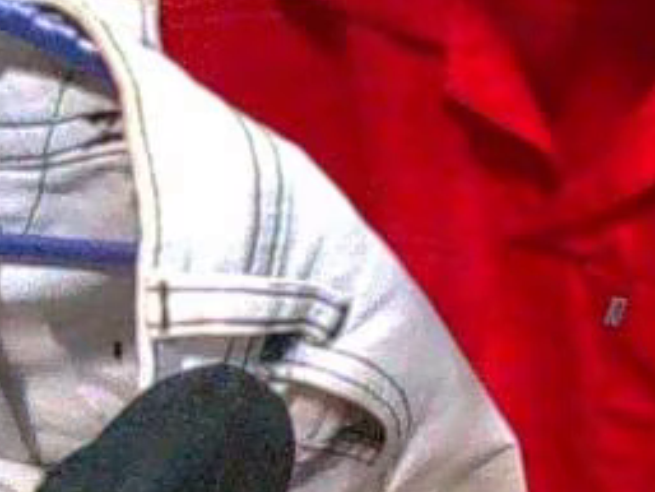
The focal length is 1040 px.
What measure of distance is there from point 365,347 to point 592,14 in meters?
0.174

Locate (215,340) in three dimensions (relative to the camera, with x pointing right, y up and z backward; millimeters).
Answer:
(-22, -20, -217)

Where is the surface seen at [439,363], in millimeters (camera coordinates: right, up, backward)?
(29, -30, -263)

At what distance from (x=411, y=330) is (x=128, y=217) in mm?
70

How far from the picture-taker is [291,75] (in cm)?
39.4

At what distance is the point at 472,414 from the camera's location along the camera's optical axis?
28.4cm

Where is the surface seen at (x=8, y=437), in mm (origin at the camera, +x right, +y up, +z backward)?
(-101, -62, -351)

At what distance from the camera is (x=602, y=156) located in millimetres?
370

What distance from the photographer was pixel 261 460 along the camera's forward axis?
0.096 metres

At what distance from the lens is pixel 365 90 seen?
0.384 metres

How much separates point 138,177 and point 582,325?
0.253 metres

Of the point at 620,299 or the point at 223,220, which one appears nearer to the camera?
the point at 223,220

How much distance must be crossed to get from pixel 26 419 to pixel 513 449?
0.154m

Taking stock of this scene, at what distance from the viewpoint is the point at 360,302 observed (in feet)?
0.786

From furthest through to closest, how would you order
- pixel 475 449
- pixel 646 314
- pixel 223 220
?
pixel 646 314 > pixel 475 449 > pixel 223 220

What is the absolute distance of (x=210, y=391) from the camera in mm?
94

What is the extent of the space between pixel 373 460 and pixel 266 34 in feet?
0.586

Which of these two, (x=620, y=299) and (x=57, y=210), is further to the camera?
(x=620, y=299)

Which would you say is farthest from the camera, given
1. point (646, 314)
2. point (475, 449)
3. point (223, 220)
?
point (646, 314)

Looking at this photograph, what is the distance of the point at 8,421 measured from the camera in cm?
34.5

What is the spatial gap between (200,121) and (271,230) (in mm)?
26

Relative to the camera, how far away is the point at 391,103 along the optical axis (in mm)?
383

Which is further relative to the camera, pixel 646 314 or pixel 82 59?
pixel 646 314
